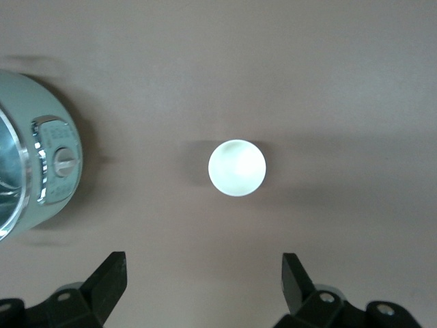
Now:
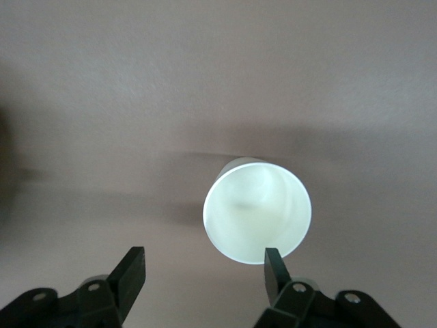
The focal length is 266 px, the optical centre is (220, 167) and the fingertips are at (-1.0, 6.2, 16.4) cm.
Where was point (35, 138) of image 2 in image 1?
[109, 137]
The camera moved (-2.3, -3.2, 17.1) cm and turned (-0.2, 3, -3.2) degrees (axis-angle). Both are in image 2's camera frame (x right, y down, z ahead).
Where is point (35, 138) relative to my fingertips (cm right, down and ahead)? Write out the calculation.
In image 1: (109, 137)
Lens distortion: small
Without the rotation = (109, 137) rotated by (0.2, -3, 3.2) degrees = (94, 129)
Parallax in x = 94 - 35 = 59 px
Pixels from centre = 94 - 220 = -126 px
Depth = (focal length * move right - pixels from centre * move ahead) / parallax = (266 * (-2.3) - (-126) * 17.1) / 59 = (-611.8 - (-2154.6)) / 59 = 1542.8 / 59 = 26.1 cm
Right of the camera: about -18.4 cm
Down from the camera: about -2.8 cm
Offset = (right, down, depth) - fingertips = (-18.4, -2.8, 26.1) - (-1.0, 6.2, 16.4) = (-17.4, -9.0, 9.7) cm
Between the fingers? no
